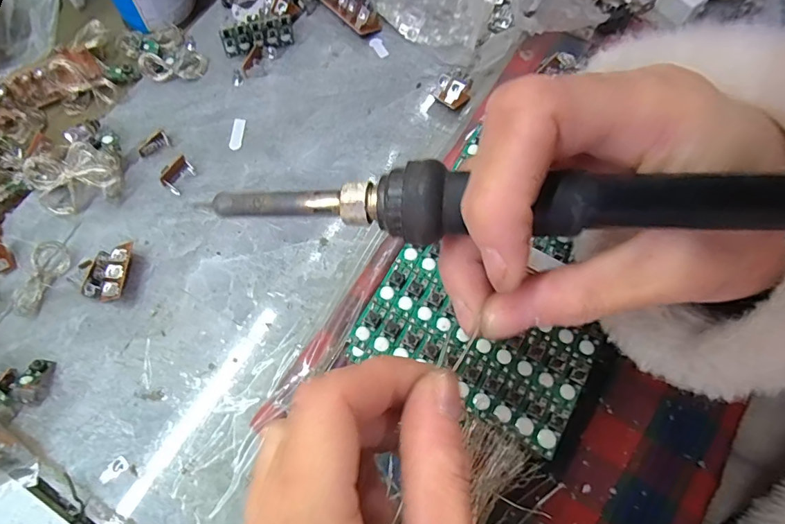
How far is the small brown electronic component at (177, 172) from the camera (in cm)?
26.9
